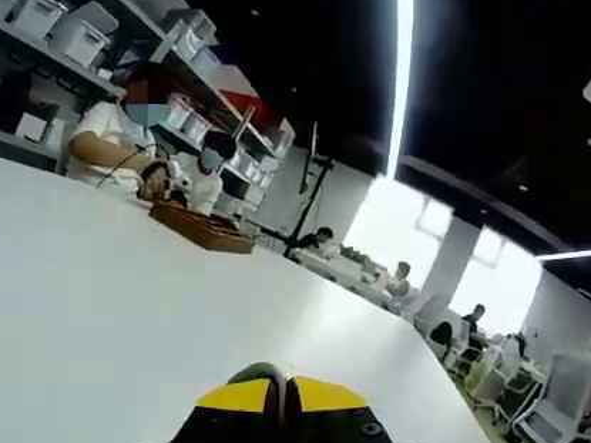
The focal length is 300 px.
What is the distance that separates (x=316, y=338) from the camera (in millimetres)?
496

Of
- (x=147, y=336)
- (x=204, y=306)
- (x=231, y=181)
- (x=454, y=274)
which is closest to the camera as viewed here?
(x=147, y=336)

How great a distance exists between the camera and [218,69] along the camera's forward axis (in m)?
3.460

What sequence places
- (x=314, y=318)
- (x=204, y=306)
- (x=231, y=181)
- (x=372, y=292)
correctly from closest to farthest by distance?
1. (x=204, y=306)
2. (x=314, y=318)
3. (x=372, y=292)
4. (x=231, y=181)

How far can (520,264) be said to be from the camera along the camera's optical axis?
4.734 meters

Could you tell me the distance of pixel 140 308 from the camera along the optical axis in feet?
0.943

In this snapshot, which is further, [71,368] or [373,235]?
[373,235]

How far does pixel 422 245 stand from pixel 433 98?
9.673ft

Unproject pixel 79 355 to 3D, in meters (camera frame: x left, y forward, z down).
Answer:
(0.156, 0.160, 0.094)

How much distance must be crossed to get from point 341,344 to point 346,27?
284.4 centimetres

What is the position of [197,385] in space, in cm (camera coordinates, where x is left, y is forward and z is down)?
(8.0, 21.1, 13.3)

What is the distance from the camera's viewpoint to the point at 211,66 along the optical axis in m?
2.593

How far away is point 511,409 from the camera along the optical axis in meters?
2.498

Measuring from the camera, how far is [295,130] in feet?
17.929

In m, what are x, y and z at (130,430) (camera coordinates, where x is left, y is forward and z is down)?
(0.096, 0.125, 0.122)

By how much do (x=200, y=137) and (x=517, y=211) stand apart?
5.097m

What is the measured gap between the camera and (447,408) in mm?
392

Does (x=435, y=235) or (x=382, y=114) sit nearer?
(x=382, y=114)

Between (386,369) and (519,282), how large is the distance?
607.7 centimetres

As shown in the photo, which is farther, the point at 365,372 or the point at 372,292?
the point at 372,292

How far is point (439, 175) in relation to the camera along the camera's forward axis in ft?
15.213

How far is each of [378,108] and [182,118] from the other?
2.473 metres

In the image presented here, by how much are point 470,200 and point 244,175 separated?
3.889 metres
